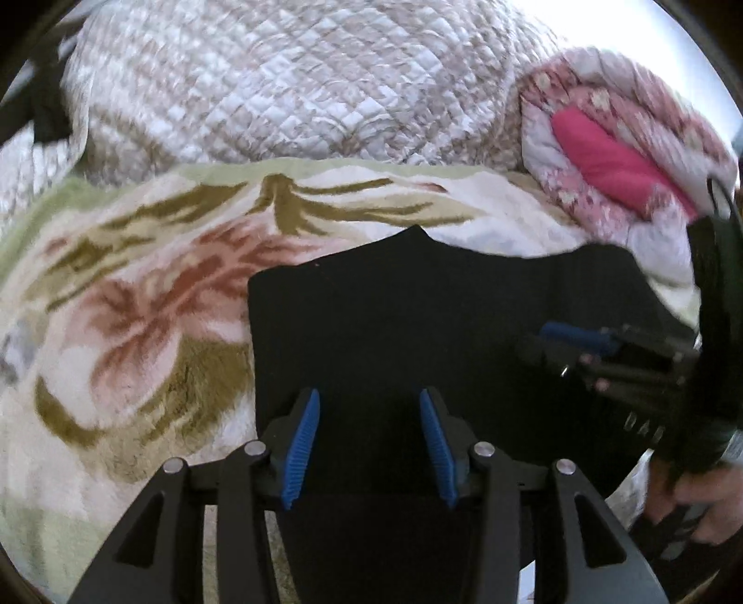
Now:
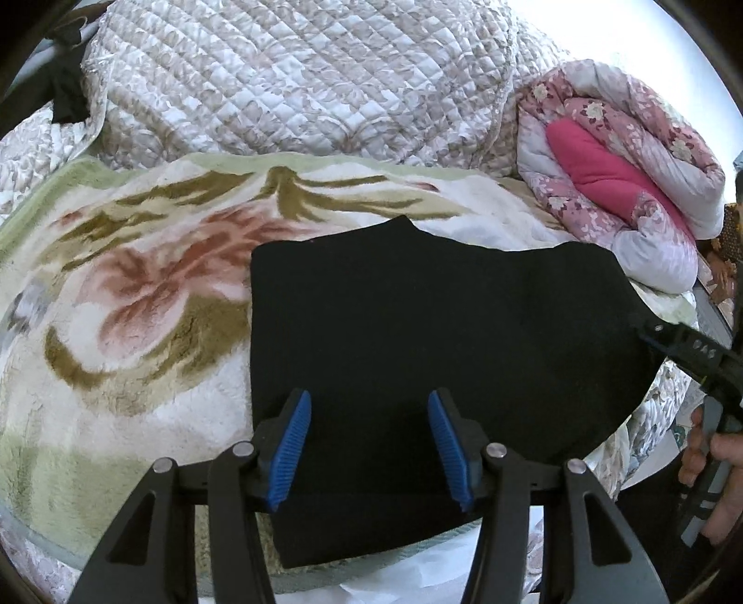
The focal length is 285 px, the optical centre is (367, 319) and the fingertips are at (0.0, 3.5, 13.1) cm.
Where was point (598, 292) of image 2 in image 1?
[622, 297]
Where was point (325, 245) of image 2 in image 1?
[331, 268]
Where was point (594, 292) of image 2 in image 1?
[619, 298]
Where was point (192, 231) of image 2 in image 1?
[182, 255]
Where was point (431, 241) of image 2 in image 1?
[446, 253]
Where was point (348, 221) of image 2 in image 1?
[354, 234]
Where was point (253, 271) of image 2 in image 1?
[251, 305]
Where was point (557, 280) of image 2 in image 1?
[577, 286]
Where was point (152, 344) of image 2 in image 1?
[145, 395]
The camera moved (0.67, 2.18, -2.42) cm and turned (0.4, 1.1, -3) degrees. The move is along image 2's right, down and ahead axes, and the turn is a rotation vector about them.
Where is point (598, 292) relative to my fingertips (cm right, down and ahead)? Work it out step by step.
In image 1: (622, 297)
Lens distortion: too large to triangulate
Estimated depth ≈ 22.1 cm
Right of the camera ≈ 23.8 cm
Down from the camera ≈ -2.7 cm
From the fingertips = (right, down, depth) − fingertips = (23.8, -2.7, 22.1) − (0.0, 3.5, 13.1) = (23.8, -6.2, 9.0) cm
Between the fingers? no
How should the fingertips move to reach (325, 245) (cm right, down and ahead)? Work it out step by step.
In image 1: (331, 268)
Lens distortion: too large to triangulate
Estimated depth ≈ 19.9 cm
Right of the camera = (x − centre x) × depth / focal length = (325 − 367) × 19.9 / 285 = -2.9 cm
Down from the camera = (y − centre y) × depth / focal length = (245 − 319) × 19.9 / 285 = -5.2 cm
From the fingertips = (right, down, depth) − fingertips = (-2.9, -5.2, 19.9) − (0.0, 3.5, 13.1) = (-2.9, -8.7, 6.8) cm
Between the fingers? no
